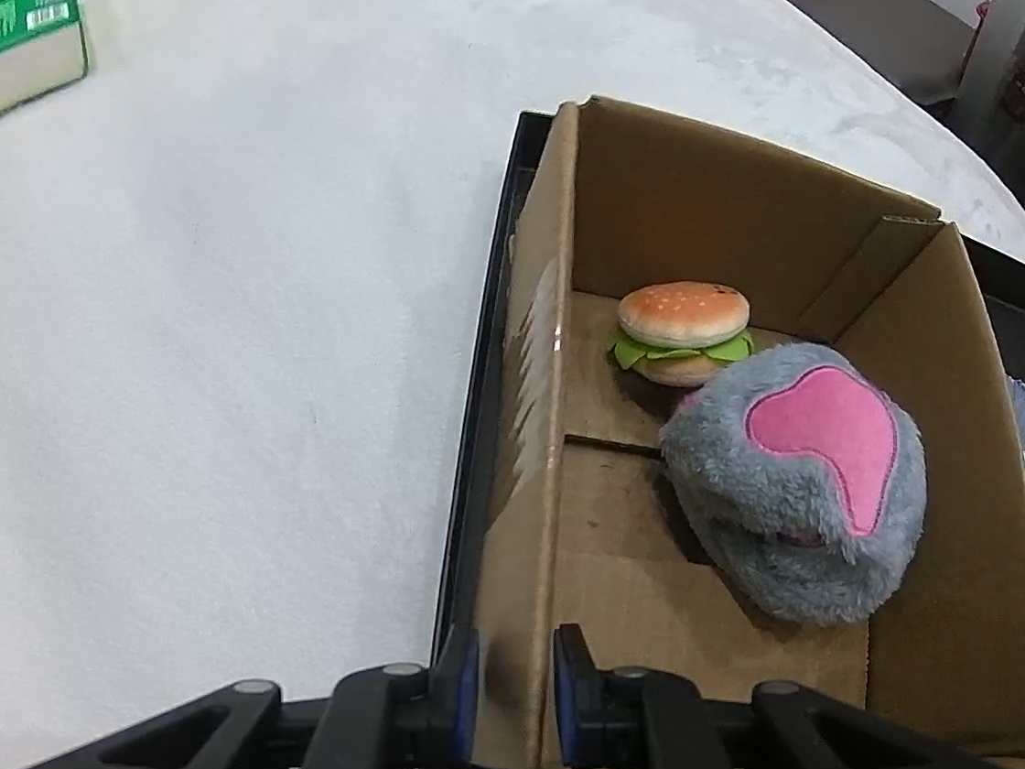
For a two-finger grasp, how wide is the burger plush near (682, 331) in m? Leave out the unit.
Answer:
0.045
